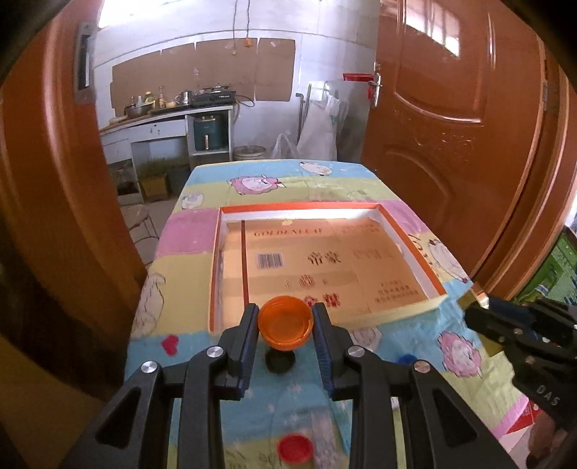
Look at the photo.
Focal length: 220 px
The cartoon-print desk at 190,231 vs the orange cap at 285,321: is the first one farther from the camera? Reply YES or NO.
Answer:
YES
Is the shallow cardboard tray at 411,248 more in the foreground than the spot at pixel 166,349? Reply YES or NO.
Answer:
NO
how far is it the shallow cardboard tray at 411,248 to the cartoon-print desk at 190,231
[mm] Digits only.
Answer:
368
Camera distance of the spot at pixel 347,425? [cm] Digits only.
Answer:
15.1
